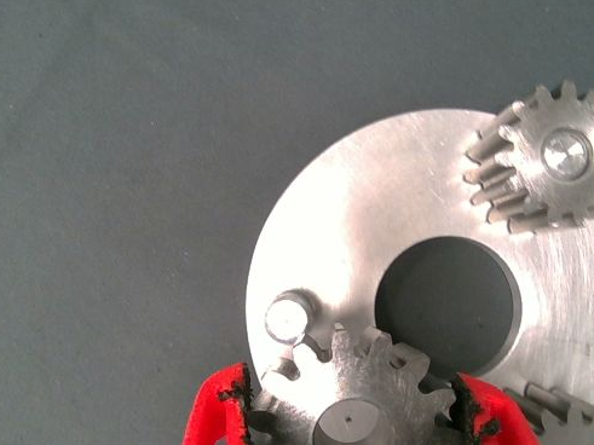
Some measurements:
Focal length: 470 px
To fit around the bare pin, the fingers should spread 0.012 m.
Comparing the disc with the bare pin, the object at greater depth is the disc.
The direct distance between the disc and the bare pin works out to 0.104 m.
